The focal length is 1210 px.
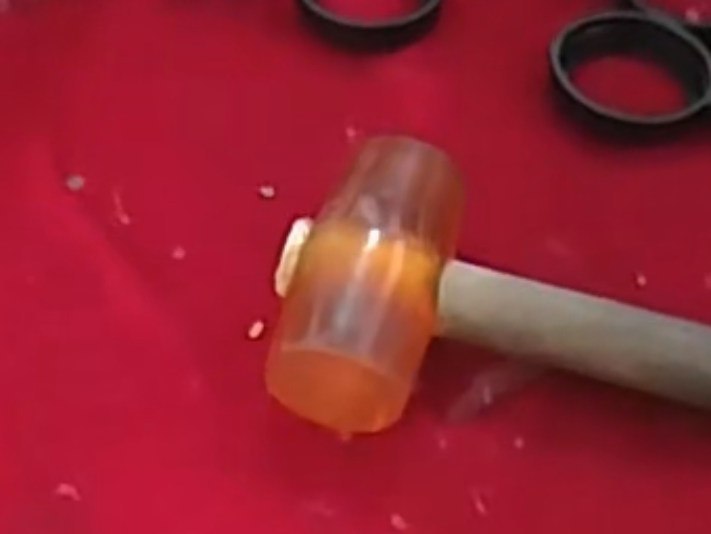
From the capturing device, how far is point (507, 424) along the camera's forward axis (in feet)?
1.466

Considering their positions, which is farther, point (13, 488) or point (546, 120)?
point (546, 120)

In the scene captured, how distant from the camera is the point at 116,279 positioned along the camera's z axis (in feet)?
1.583

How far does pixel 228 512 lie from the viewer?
41.7 cm

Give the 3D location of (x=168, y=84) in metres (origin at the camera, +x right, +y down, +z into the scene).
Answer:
(-0.086, -0.084, 0.556)

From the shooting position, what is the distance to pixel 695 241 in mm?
506

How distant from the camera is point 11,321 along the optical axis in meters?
0.466

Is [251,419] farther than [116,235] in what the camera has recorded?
No

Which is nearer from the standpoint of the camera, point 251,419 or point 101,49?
point 251,419

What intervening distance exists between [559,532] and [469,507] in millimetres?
32

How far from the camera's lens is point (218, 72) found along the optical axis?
1.841 ft

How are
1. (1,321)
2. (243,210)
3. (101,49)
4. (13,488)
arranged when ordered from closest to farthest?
(13,488) < (1,321) < (243,210) < (101,49)

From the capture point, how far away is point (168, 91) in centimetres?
55.4

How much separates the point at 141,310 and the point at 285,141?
0.113 metres

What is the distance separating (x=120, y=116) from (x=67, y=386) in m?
0.147

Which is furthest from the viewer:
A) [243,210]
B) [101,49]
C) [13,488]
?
[101,49]

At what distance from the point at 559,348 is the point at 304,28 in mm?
224

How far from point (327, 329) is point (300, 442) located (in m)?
0.046

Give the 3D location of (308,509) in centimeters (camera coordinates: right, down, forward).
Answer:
(-1.7, 8.5, 42.1)

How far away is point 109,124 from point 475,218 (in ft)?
0.554

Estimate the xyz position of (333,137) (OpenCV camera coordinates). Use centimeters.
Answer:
(-1.0, -5.8, 54.2)

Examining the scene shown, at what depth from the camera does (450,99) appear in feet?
1.800

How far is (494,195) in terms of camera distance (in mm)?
516
